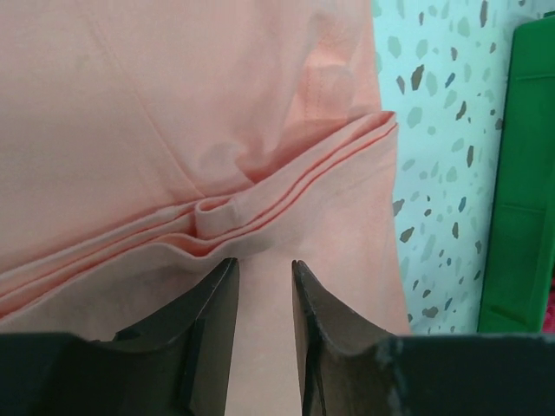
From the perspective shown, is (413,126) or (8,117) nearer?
(8,117)

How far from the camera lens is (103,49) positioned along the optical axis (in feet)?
0.371

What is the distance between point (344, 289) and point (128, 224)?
145 millimetres

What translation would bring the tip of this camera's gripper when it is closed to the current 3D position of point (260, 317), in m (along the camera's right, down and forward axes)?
(-0.004, 0.033, 0.032)

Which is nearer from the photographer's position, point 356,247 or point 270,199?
point 270,199

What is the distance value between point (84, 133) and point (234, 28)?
0.243 feet

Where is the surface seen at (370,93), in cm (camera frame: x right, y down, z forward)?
(5.1, -6.9, 19.7)

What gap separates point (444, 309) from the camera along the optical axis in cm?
34.2

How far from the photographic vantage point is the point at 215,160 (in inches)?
5.64

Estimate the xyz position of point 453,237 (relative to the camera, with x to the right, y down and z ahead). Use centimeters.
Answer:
(16.3, 2.6, 32.3)

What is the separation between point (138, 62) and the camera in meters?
0.120

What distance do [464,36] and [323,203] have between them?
0.666 ft

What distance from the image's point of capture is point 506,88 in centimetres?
33.1

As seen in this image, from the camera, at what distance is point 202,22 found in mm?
132

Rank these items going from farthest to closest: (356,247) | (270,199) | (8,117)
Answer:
1. (356,247)
2. (270,199)
3. (8,117)

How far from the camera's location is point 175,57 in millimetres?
128

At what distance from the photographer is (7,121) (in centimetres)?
10.0

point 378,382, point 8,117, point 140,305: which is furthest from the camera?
point 140,305

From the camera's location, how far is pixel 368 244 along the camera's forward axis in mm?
221

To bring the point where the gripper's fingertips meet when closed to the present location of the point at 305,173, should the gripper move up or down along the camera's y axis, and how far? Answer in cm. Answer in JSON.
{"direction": "up", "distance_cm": 4.3}

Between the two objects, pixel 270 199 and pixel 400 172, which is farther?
pixel 400 172

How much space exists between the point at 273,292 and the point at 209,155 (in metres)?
0.082

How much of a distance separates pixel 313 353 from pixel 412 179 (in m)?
0.227

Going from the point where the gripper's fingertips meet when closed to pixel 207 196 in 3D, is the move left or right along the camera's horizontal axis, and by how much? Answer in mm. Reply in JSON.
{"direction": "left", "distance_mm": 24}

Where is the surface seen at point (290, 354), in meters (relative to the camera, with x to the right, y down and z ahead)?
(0.005, 0.087, 0.204)

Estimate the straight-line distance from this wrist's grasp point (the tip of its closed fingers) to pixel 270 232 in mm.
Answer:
20

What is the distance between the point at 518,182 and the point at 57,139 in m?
0.385
